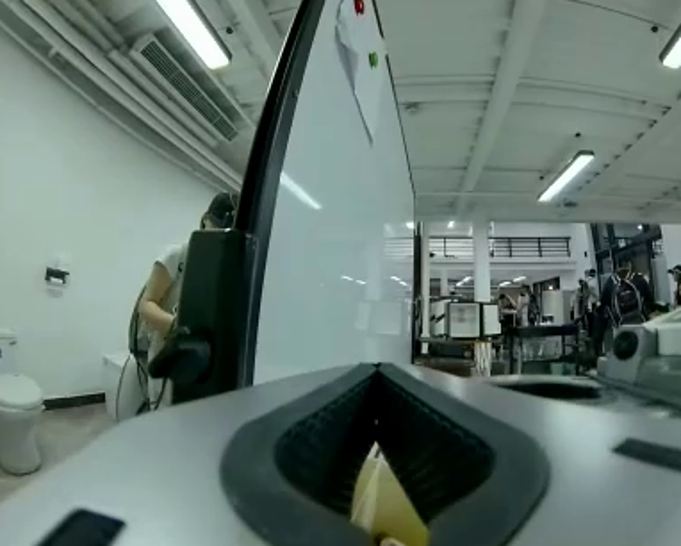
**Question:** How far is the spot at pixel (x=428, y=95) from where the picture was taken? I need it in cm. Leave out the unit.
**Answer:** 203.2

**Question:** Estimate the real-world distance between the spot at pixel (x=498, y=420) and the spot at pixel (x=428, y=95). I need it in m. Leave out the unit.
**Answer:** 2.674

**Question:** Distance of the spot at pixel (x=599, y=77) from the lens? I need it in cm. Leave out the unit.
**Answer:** 126.2

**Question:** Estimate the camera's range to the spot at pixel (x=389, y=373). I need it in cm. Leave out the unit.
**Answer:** 10.5

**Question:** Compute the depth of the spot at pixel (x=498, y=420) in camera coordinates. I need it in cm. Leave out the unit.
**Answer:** 6.1

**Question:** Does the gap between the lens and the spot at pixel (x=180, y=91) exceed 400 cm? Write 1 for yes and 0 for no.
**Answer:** 0

